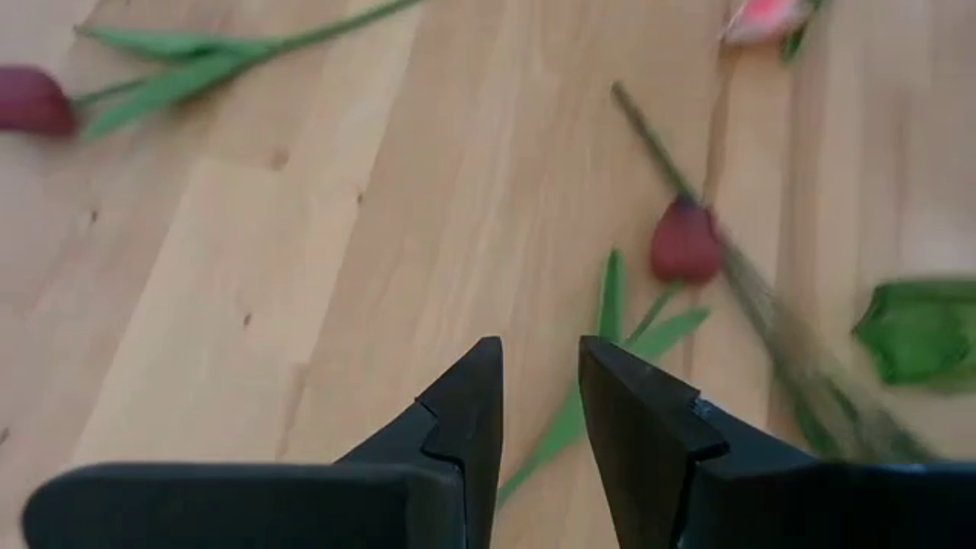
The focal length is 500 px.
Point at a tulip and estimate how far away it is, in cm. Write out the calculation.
Pixel: (687, 246)
Endpoints: (685, 197), (685, 282)
Span in the image = 282 - 197 = 85 px
Actual span ≈ 4.5 cm
Depth = focal length × actual span / span in the image = 500 × 4.5 / 85 = 26.5 cm
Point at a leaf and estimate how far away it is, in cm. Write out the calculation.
Pixel: (185, 81)
Endpoints: (91, 122), (244, 54)
Span in the image = √((244 - 91)² + (122 - 54)²) = 167 px
Actual span ≈ 9.2 cm
Depth = focal length × actual span / span in the image = 500 × 9.2 / 167 = 27.5 cm
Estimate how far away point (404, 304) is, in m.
0.263
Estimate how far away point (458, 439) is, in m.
0.063
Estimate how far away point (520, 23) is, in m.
0.311
